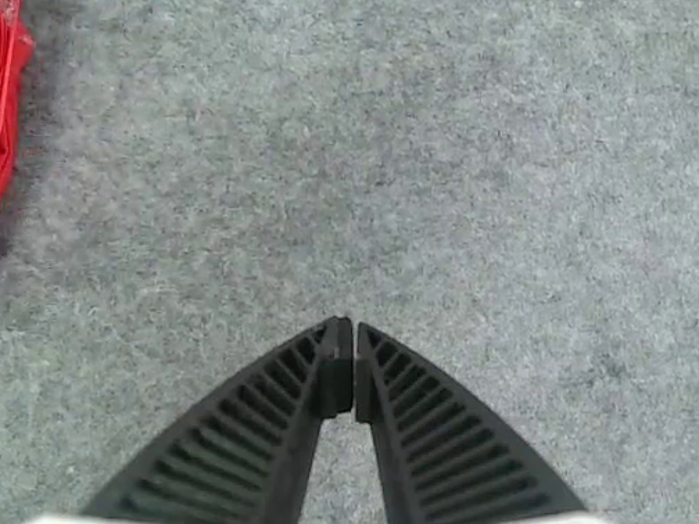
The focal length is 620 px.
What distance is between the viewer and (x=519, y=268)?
1.141ft

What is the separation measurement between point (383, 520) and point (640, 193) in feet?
0.79

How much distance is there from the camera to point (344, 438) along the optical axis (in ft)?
1.03

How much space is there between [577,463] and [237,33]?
0.963ft

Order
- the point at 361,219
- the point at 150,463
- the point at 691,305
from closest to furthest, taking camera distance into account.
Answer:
the point at 150,463
the point at 361,219
the point at 691,305

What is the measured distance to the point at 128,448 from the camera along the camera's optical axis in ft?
0.95

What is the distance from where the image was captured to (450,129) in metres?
0.35

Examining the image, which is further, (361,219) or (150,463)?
(361,219)

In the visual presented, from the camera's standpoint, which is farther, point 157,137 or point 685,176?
point 685,176

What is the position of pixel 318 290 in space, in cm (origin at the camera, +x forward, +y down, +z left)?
(31.8, 1.4, 1.6)

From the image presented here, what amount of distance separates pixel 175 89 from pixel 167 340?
122 millimetres

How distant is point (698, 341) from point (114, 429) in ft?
1.07

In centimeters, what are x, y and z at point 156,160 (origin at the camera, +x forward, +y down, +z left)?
(30.6, -4.9, 9.2)

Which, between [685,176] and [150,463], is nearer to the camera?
[150,463]

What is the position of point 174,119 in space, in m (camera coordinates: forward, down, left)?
(0.310, -0.069, 0.085)

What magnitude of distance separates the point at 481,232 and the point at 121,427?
204 mm

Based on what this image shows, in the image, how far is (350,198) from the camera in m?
0.33

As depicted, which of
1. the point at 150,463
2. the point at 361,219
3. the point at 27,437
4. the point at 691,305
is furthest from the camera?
the point at 691,305

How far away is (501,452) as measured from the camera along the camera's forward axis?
9.5 cm

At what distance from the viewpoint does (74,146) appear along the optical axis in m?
0.30

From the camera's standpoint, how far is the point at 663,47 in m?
0.39

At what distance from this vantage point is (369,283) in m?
0.33

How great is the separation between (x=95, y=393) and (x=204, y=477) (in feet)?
0.73
